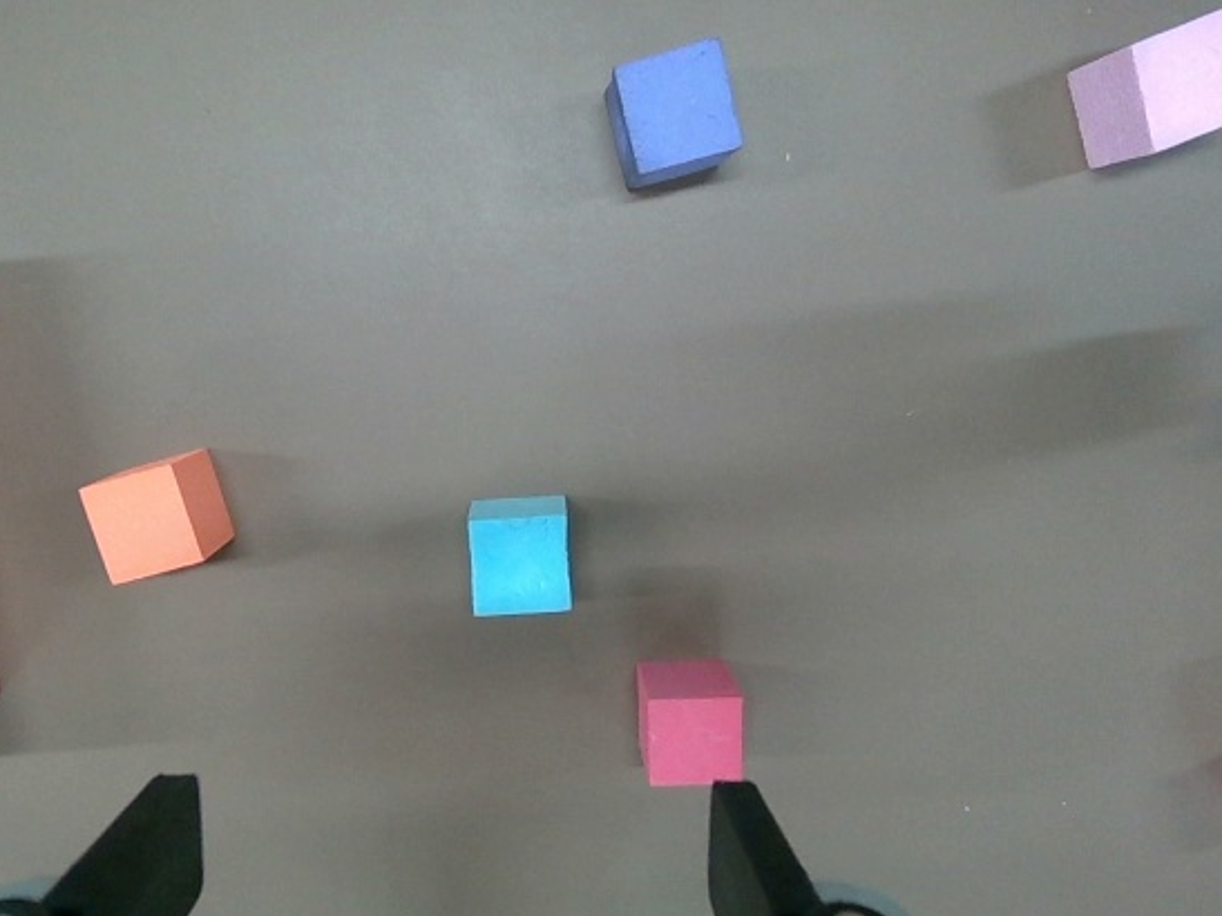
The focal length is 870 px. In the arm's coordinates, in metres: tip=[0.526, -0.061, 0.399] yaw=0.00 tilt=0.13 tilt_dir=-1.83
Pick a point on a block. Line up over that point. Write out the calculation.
Block: pixel (669, 99)
Going straight down, the gripper lands at: (518, 437)
Error right in the image ≈ 0.086 m
Error up in the image ≈ 0.193 m
Image right, in the arm's axes = (cos(yaw), sin(yaw)) = (cos(0.00), sin(0.00)) = (1.000, 0.000)
Image up, in the arm's axes = (-sin(yaw), cos(yaw)) = (0.000, 1.000)
Move = error right × image right + error up × image up = 0.086 × (1.000, 0.000) + 0.193 × (0.000, 1.000) = (0.086, 0.193) m
Target = tip + move = (0.526, -0.061) + (0.086, 0.193) = (0.612, 0.132) m
Length of the move = √(0.086² + 0.193²) = 0.211 m
Lined up before moving (within 0.02 m)? 0.211 ≥ 0.02, so no
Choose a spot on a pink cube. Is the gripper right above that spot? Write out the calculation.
Pink cube: pixel (689, 698)
Going straight down, the gripper lands at: (518, 437)
Error right in the image ≈ 0.103 m
Error up in the image ≈ -0.150 m
Image right, in the arm's axes = (cos(yaw), sin(yaw)) = (cos(0.00), sin(0.00)) = (1.000, 0.000)
Image up, in the arm's axes = (-sin(yaw), cos(yaw)) = (0.000, 1.000)
Move = error right × image right + error up × image up = 0.103 × (1.000, 0.000) + (-0.150) × (0.000, 1.000) = (0.103, -0.150) m
Target = tip + move = (0.526, -0.061) + (0.103, -0.150) = (0.629, -0.211) m
Length of the move = √(0.103² + (-0.150)²) = 0.182 m
Lined up (within 0.02 m)? 0.182 ≥ 0.02, so no
